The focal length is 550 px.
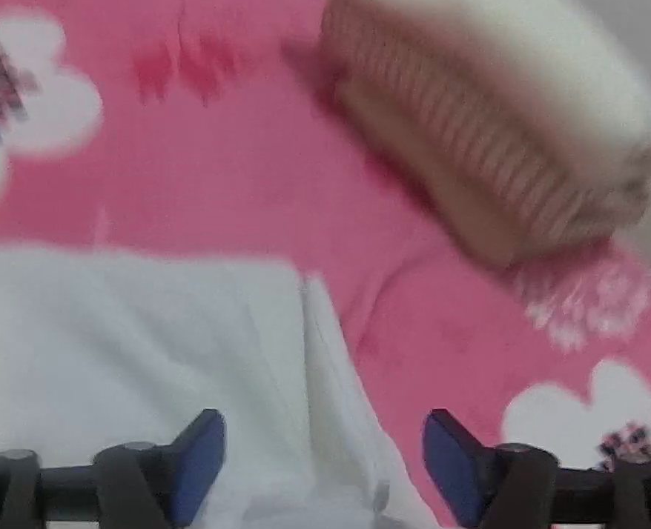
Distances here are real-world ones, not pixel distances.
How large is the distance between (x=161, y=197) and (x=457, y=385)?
20.2 cm

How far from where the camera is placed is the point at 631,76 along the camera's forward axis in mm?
306

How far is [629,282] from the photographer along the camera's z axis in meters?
0.470

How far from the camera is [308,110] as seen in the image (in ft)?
1.488

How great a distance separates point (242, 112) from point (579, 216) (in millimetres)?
270

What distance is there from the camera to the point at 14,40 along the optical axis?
363 millimetres

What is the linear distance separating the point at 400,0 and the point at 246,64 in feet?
0.516

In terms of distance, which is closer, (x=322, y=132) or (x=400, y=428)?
(x=400, y=428)

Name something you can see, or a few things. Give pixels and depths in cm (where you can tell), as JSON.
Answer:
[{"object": "white cloth", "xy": [82, 371]}, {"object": "pink flowered bed", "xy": [208, 171], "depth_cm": 35.0}]

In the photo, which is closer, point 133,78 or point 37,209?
point 37,209

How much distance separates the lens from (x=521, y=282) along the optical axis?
15.49 inches

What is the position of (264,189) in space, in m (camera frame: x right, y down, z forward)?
(-0.040, -0.049, 0.358)

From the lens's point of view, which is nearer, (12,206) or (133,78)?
(12,206)

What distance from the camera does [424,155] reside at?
423 mm

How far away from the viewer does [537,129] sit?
332 millimetres

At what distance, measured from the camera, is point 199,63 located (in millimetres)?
438

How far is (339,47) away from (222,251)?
0.829 feet

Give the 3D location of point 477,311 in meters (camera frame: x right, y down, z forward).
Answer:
(0.099, 0.030, 0.351)
